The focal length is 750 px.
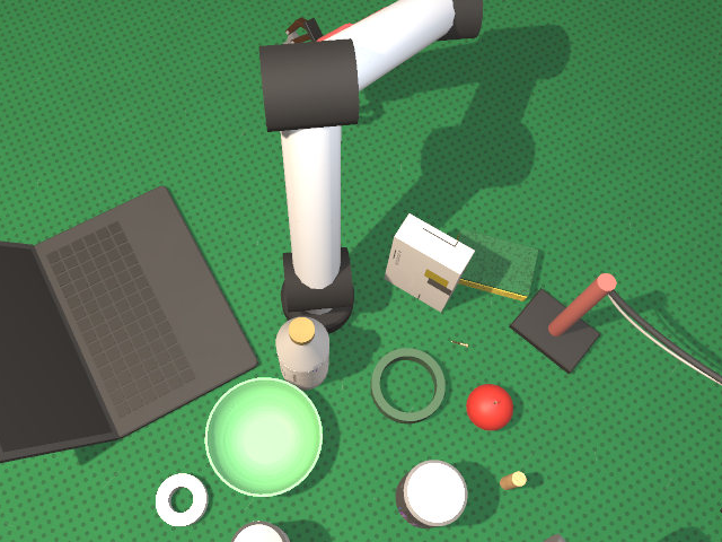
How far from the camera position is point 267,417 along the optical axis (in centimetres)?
99.3

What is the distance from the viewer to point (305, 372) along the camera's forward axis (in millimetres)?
908

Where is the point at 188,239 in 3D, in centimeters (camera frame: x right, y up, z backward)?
(-24.8, 4.5, -106.6)

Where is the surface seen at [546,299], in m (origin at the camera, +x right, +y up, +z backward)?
(0.258, -0.040, -1.059)

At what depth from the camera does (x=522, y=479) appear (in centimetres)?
92.4

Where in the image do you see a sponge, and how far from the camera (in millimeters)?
[499, 265], 1060 millimeters

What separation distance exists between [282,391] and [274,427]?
0.05 metres

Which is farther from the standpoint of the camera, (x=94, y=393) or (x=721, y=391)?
(x=721, y=391)

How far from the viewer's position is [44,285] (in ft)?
3.34

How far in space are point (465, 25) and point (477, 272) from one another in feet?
1.11

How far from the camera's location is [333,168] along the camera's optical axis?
0.76 meters

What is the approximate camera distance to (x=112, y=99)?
1.15 metres

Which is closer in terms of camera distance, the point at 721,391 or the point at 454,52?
the point at 721,391

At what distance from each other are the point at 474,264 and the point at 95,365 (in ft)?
1.77

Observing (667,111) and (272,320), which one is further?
(667,111)

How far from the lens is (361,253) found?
3.561 feet

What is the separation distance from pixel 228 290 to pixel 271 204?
0.15 meters

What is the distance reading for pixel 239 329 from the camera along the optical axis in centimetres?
102.4

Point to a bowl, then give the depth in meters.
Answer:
(263, 437), 0.983 meters
